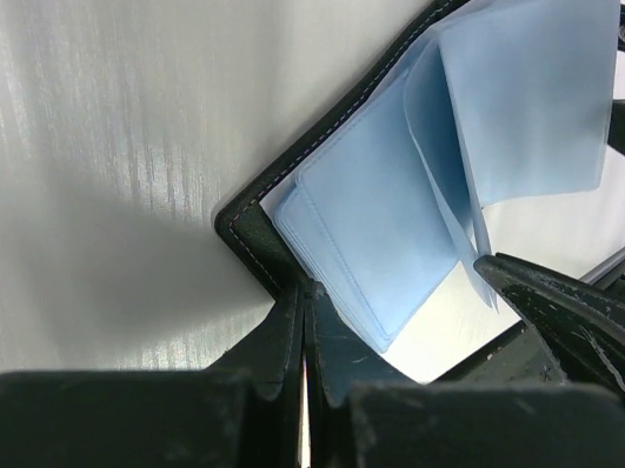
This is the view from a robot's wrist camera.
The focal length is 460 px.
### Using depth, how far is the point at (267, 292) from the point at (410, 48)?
9.0 cm.

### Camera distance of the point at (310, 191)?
13.6 cm.

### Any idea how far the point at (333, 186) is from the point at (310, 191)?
0.9 cm.

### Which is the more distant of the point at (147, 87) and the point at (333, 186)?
The point at (333, 186).

